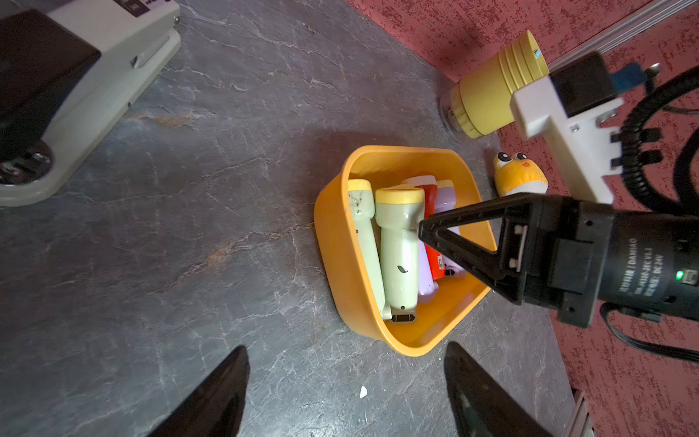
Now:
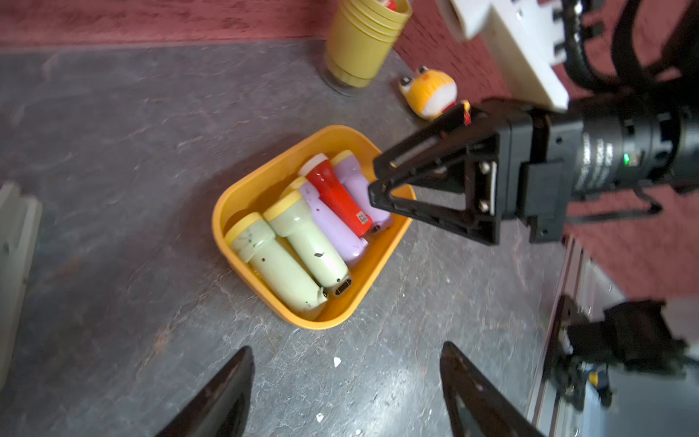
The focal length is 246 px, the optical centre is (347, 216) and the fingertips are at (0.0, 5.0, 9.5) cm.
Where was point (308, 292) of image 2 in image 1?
[380, 297]
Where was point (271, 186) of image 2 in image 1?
[381, 170]
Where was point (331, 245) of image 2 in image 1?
[414, 266]
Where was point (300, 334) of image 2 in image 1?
[342, 338]
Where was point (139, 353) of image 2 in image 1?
[193, 254]
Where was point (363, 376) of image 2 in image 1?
[380, 425]
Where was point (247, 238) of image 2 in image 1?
[356, 200]
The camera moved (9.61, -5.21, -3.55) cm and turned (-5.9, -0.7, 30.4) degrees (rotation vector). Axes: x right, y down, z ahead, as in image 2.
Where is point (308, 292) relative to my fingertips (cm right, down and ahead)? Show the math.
Match in image 1: (380, 297)
Lens distortion: small
Without the rotation = (380, 297) rotated by (5.9, 0.7, -30.4) degrees = (411, 243)
Disparity in x = 411 - 308 = 103 px
Pixels from centre = 411 - 347 = 64 px
Depth = (focal length * move right - pixels from centre * move ahead) / disparity = (246 * 9.61 - 64 * (-3.55)) / 103 = (2364.06 - (-227.2)) / 103 = 2591.26 / 103 = 25.2 cm
Right of the camera: about -3.9 cm
Down from the camera: about 7.3 cm
From the fingertips = (right, down, depth) - fingertips = (-3.9, 7.3, 25.2) - (0.0, 5.0, 9.5) = (-3.9, 2.3, 15.7) cm
Between the fingers? no
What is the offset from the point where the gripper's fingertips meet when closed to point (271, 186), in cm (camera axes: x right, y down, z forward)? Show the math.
Match in image 1: (381, 170)
Lens distortion: small
Without the rotation = (381, 170) rotated by (5.9, 0.7, -30.4) degrees = (349, 132)
Disparity in x = 349 - 271 = 78 px
Pixels from centre = 349 - 347 = 2 px
Depth = (focal length * move right - pixels from centre * move ahead) / disparity = (246 * 9.61 - 2 * (-3.55)) / 78 = (2364.06 - (-7.1)) / 78 = 2371.16 / 78 = 30.4 cm
Right of the camera: about -9.4 cm
Down from the camera: about -3.5 cm
From the fingertips = (right, down, depth) - fingertips = (-9.4, -3.5, 30.4) - (0.0, 5.0, 9.5) = (-9.4, -8.5, 20.9) cm
Between the fingers? no
